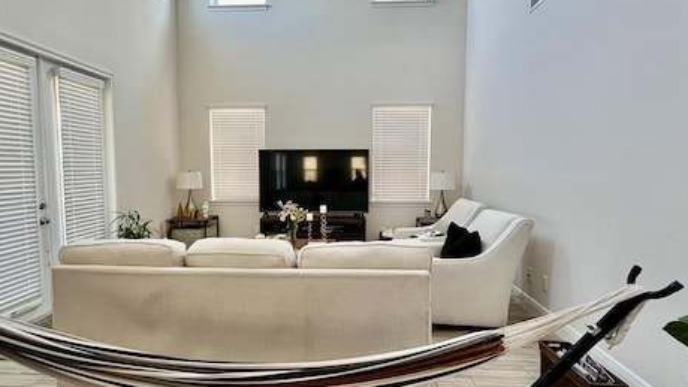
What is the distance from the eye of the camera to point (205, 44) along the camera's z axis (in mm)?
5967

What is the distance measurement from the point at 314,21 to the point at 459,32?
6.74 feet

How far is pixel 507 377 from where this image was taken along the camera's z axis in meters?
2.50

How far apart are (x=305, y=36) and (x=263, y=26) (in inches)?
24.7

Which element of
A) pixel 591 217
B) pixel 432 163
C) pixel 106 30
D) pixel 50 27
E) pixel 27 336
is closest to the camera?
pixel 27 336

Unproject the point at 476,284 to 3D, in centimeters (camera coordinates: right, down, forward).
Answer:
(100, 69, 312)

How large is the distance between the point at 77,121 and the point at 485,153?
4358mm

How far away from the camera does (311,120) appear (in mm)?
6003

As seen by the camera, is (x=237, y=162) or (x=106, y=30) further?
(x=237, y=162)

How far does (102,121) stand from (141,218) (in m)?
1.26

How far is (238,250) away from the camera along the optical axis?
2.01 meters

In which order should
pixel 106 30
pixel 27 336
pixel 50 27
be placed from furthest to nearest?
1. pixel 106 30
2. pixel 50 27
3. pixel 27 336

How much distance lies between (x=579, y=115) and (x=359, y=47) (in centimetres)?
373

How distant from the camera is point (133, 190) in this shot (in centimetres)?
480

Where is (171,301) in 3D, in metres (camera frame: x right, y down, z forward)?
(-0.84, 0.53, 1.96)

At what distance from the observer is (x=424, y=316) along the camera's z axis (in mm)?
1944

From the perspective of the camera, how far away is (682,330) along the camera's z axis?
125cm

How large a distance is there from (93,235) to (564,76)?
4.47m

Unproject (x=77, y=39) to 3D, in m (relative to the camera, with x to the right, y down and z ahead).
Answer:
(-2.51, -1.45, 3.79)

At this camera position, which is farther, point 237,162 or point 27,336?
point 237,162

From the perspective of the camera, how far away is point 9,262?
303 cm

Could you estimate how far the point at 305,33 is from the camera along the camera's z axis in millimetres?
5913

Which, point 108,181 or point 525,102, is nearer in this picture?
point 525,102
